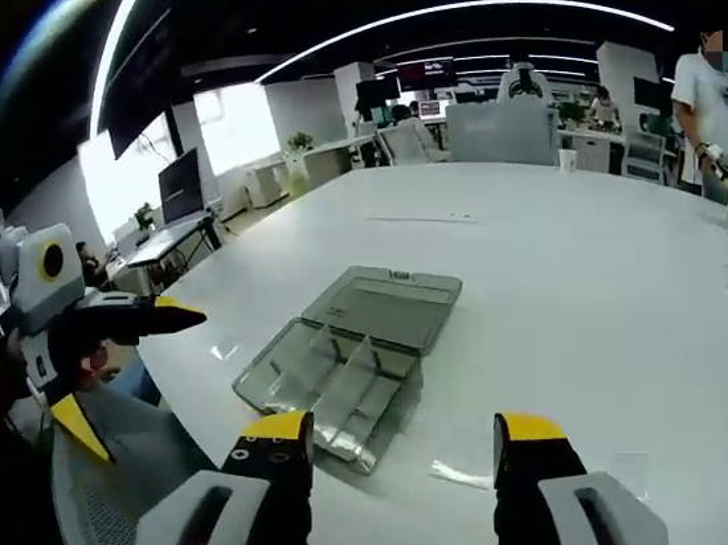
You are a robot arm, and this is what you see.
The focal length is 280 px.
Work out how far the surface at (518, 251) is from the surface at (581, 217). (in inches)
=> 9.4 inches
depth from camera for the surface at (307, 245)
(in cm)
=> 64.6 centimetres
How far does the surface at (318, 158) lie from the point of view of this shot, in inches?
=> 167.9 inches
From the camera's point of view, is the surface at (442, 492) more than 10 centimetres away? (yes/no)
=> Yes
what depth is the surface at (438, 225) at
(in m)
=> 0.564 metres
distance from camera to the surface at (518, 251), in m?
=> 0.412 metres
